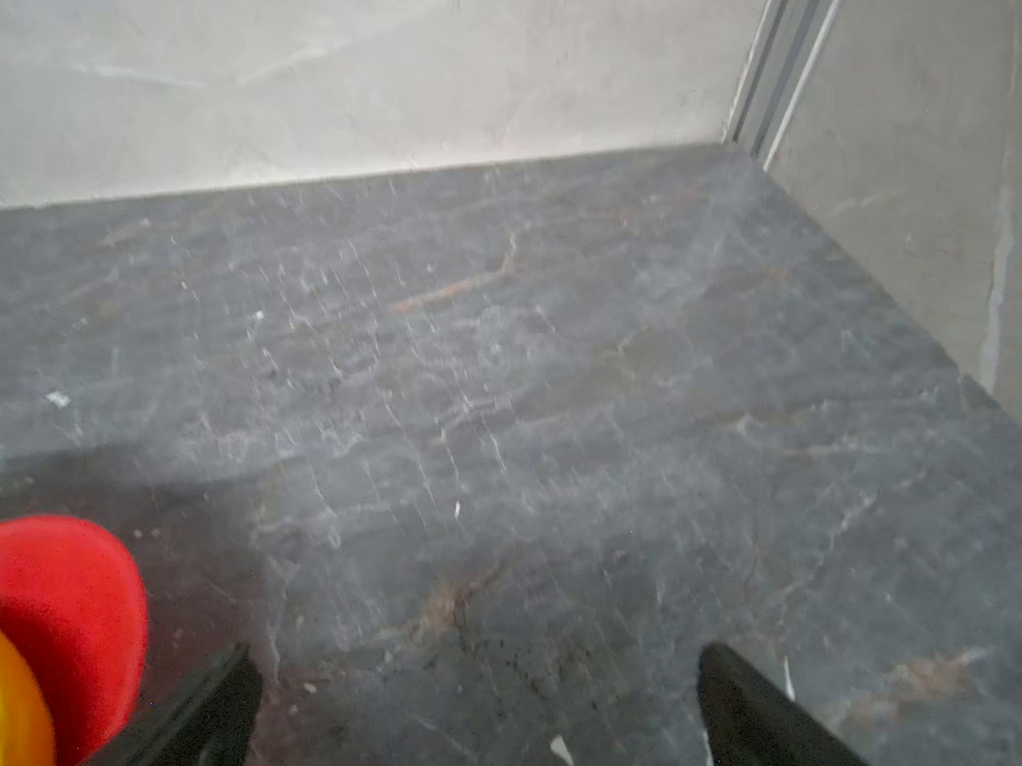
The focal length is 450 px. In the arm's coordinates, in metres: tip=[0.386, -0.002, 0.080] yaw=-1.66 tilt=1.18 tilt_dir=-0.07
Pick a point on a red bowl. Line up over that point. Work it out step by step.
Red bowl: pixel (44, 573)
Spot straight below the gripper: (491, 719)
Offset right in the image ≈ -0.139 m
Offset up in the image ≈ 0.032 m
Image right, in the arm's axes = (cos(yaw), sin(yaw)) = (cos(-1.66), sin(-1.66)) = (-0.089, -0.996)
Image up, in the arm's axes = (-sin(yaw), cos(yaw)) = (0.996, -0.089)
Move = offset right × image right + offset up × image up = -0.139 × (-0.089, -0.996) + 0.032 × (0.996, -0.089) = (0.044, 0.136) m
New position = tip + move = (0.386, -0.002) + (0.044, 0.136) = (0.430, 0.134) m
Distance to move = √(0.044² + 0.136²) = 0.143 m
Lined up to begin with (within 0.02 m)? 0.143 ≥ 0.02, so no
